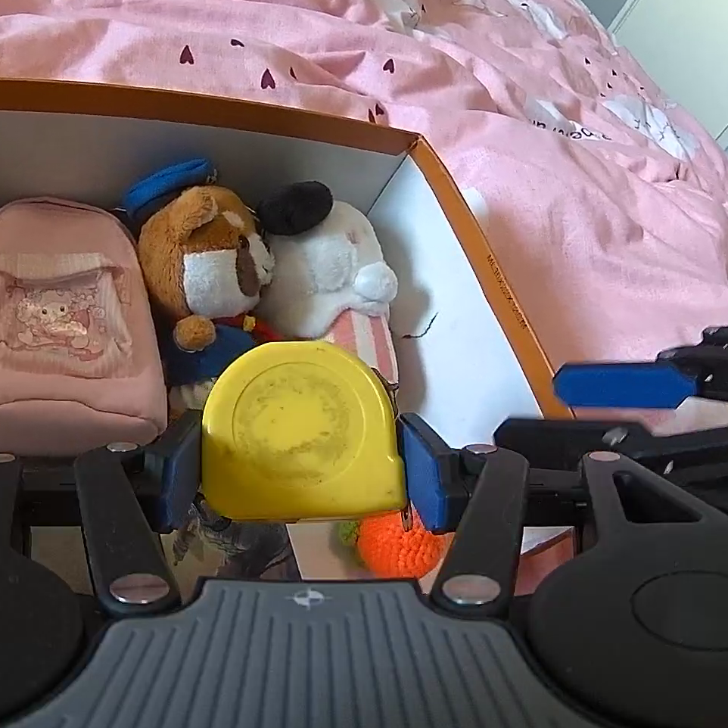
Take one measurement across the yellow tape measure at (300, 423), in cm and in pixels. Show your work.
True span ≈ 4.5 cm
Edges: (297, 342), (304, 521)
Span in the image = √((304 − 297)² + (521 − 342)²) = 179 px
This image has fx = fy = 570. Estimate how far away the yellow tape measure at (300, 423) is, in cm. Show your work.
Distance = focal length × true span ÷ span in the image = 570 × 4.5 ÷ 179 = 14.3 cm
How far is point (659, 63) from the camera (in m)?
1.98
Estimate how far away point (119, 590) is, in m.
0.06
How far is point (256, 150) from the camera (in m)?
0.27
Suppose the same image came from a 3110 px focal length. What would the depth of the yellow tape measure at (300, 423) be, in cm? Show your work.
Distance = focal length × true span ÷ span in the image = 3110 × 4.5 ÷ 179 = 78.2 cm
